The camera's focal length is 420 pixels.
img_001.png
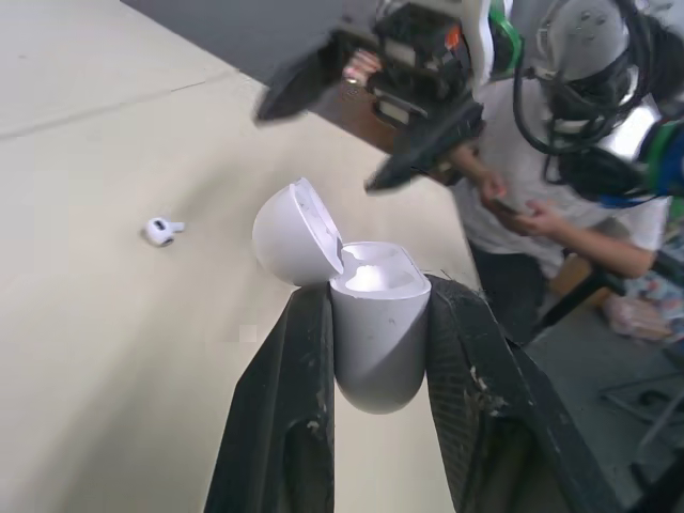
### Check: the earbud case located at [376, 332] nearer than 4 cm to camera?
no

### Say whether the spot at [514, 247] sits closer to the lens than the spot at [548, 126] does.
no

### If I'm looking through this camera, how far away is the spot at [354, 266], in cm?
9.1

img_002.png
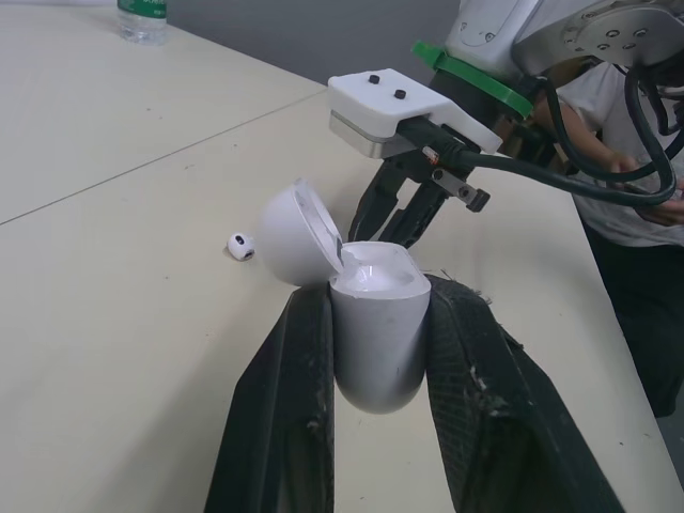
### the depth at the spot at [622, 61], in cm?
22.7

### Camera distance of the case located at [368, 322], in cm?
8.0

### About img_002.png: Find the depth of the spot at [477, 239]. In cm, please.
38.4

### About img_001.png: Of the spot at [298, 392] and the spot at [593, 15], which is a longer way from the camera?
spot at [593, 15]

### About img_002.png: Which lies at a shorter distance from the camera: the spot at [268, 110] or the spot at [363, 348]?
spot at [363, 348]

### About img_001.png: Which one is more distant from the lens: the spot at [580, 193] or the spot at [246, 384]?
spot at [580, 193]

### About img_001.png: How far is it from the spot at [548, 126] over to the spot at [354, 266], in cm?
29.6

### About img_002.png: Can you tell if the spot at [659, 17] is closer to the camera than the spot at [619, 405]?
yes

